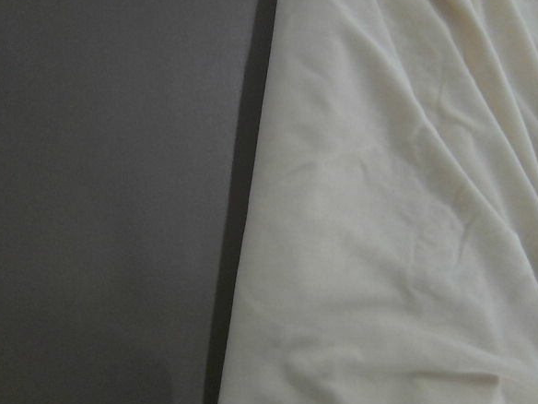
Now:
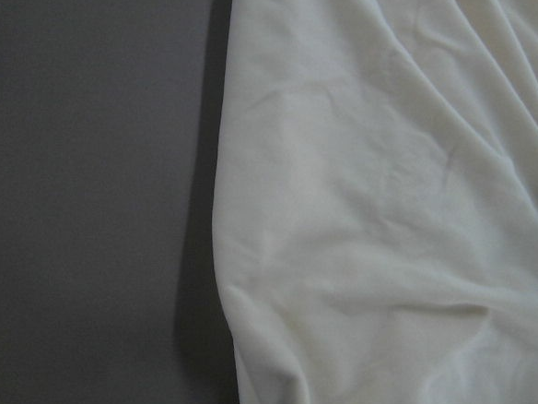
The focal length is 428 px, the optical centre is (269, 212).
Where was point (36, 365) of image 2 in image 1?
out of view
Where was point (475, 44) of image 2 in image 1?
[490, 124]
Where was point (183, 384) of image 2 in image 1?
out of view
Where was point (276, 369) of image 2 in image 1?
out of view
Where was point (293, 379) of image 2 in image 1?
out of view
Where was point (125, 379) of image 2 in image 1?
out of view
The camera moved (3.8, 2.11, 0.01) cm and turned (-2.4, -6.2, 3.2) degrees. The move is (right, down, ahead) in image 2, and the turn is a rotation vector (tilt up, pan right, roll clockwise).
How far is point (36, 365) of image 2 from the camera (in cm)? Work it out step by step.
In image 1: out of view, so can't triangulate
Estimated depth ≈ 15.2 cm
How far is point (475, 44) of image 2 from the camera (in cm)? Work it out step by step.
In image 1: (490, 124)
Lens distortion: small
With the camera's turn undone = (490, 124) rotated by (2.4, 6.2, -3.2) degrees = (549, 84)
Disparity in x = 549 − 475 = 74 px
Pixels from centre = 549 − 269 = 280 px
Depth = (focal length × move right − pixels from centre × move ahead) ÷ disparity = (428 × 3.8 − 280 × 0.01) ÷ 74 = (1626.4 − 2.8) ÷ 74 = 1623.6 ÷ 74 = 21.9 cm
